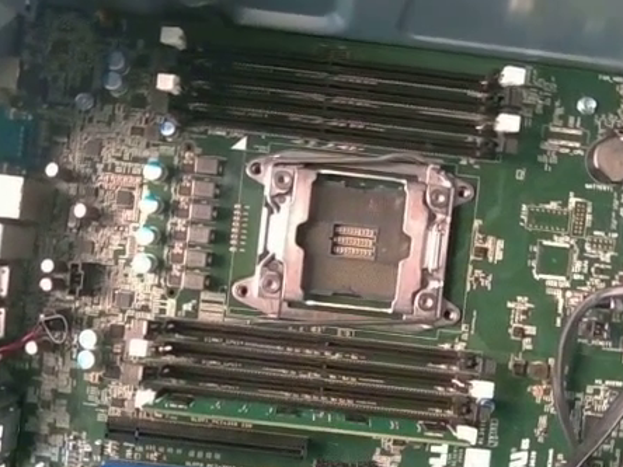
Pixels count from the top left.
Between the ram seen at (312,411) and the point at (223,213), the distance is 9.8 centimeters.
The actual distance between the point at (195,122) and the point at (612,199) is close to 19.5 centimeters.
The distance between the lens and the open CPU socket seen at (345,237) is 25.2 centimeters.
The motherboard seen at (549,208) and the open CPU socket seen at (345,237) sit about 9.5 centimeters from each other.
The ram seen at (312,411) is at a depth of 24.5 centimeters.
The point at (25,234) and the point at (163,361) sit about 8.3 centimeters from each other.
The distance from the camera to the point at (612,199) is 25.3 centimeters.
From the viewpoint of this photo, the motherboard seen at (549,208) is 25.3 centimeters away.
